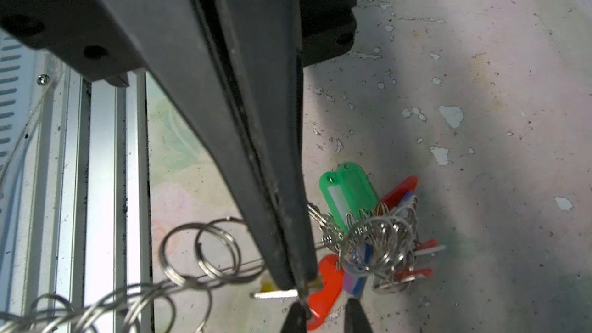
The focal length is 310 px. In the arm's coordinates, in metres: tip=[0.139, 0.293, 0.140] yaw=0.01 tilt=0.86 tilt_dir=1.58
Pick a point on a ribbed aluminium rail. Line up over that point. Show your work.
Ribbed aluminium rail: pixel (102, 184)
Where the gripper would land: (320, 294)
Gap right in the picture ≈ -0.168 m
Gap up in the picture ≈ 0.074 m
Picture right, in the arm's axes = (cos(yaw), sin(yaw)) = (cos(0.01), sin(0.01)) = (1.000, 0.010)
Picture up, in the arm's axes = (-sin(yaw), cos(yaw)) = (-0.010, 1.000)
Move = gap right × picture right + gap up × picture up = -0.168 × (1.000, 0.010) + 0.074 × (-0.010, 1.000) = (-0.169, 0.072) m
Goal = tip + move = (0.139, 0.293) + (-0.169, 0.072) = (-0.030, 0.365) m
Distance to move = √((-0.169)² + 0.072²) = 0.184 m
Lined up before moving (within 0.02 m)? 0.184 ≥ 0.02, so no
